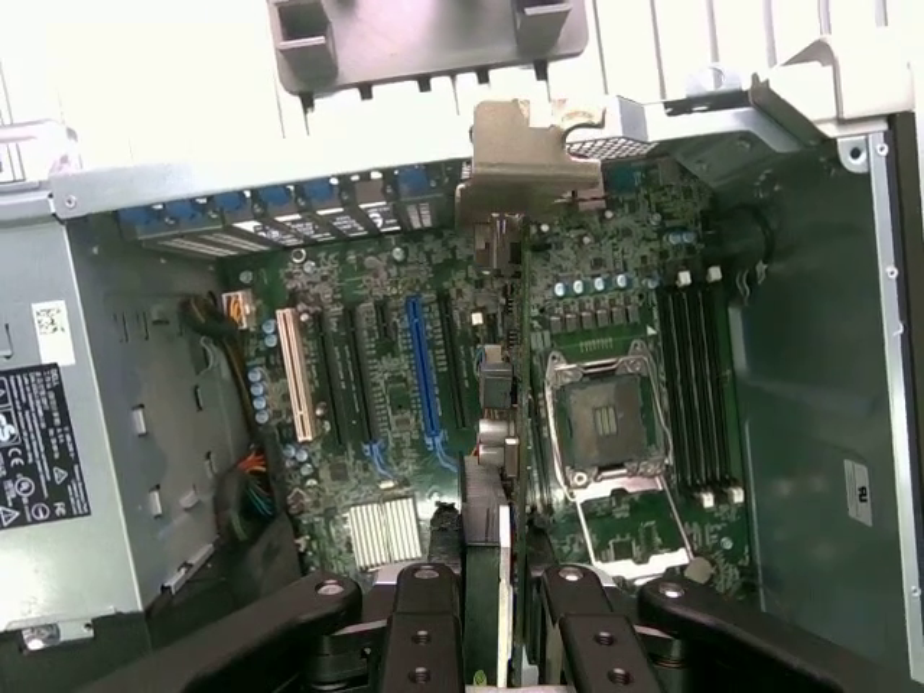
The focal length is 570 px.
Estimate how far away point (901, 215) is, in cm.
22.8
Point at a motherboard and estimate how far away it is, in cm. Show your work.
Pixel: (377, 335)
Edges: (256, 419), (731, 372)
Apparent span = sqrt((731 - 256)**2 + (419 - 372)**2) = 477 px
Physical span ~ 31.7 cm
Distance = focal length * physical span / apparent span = 570 * 31.7 / 477 = 37.9 cm
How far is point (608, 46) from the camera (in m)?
0.385
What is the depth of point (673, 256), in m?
0.375
